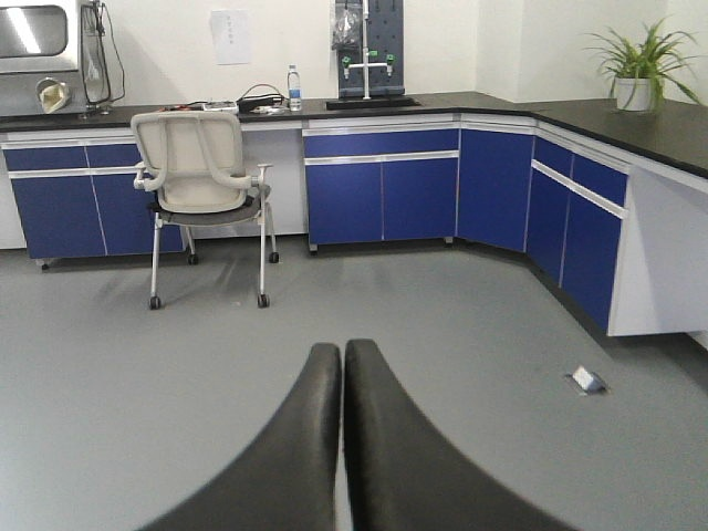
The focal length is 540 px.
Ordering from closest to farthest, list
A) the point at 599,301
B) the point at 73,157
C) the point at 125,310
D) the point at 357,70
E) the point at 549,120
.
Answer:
the point at 599,301, the point at 549,120, the point at 125,310, the point at 73,157, the point at 357,70

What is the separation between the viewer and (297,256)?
9.538ft

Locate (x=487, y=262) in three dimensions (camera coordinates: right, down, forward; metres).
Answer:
(0.723, 0.112, 2.707)

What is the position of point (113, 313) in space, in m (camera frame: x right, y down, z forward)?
(-0.986, 0.318, 2.373)

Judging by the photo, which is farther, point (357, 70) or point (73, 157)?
point (357, 70)

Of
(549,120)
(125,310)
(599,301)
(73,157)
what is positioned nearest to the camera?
(599,301)

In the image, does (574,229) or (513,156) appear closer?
(574,229)

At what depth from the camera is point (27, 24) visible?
2.68m

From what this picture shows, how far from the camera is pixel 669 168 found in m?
1.49

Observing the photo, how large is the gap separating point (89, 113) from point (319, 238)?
51.84 inches

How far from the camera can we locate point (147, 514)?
4.421ft

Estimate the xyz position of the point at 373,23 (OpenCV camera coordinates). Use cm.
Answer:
(18.1, -122.1, 308.8)

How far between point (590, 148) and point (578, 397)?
2.816ft

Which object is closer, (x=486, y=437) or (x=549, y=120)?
(x=486, y=437)

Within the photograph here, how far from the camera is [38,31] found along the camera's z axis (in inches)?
105.71

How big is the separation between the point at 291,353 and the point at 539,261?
120.5 cm

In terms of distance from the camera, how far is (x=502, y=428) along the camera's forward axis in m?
1.58

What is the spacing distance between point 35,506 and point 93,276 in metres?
1.55

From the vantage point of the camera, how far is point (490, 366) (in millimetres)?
1875

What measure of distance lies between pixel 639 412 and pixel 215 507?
1870mm

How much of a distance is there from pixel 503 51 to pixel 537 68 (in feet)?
0.83

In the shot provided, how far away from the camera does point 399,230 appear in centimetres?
286.0

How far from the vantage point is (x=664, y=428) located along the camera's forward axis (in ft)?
5.11
